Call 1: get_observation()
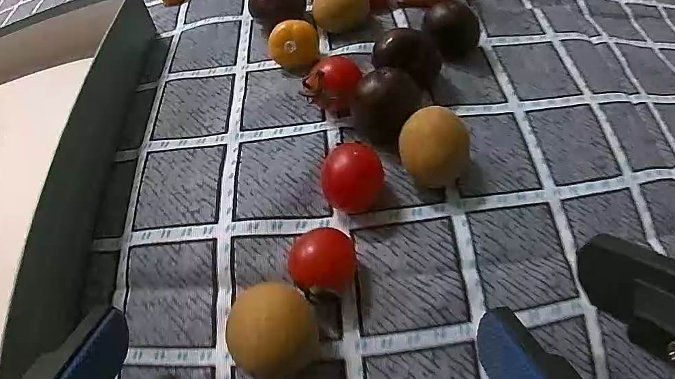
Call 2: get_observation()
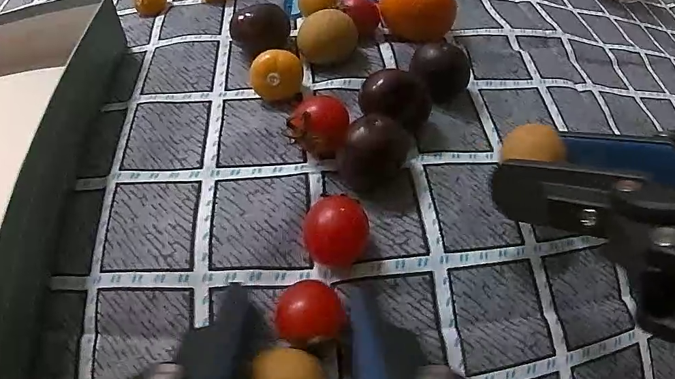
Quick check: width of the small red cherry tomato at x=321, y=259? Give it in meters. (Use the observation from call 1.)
0.02 m
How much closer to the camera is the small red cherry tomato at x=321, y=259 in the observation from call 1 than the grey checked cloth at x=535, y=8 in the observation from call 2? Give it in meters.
0.11 m
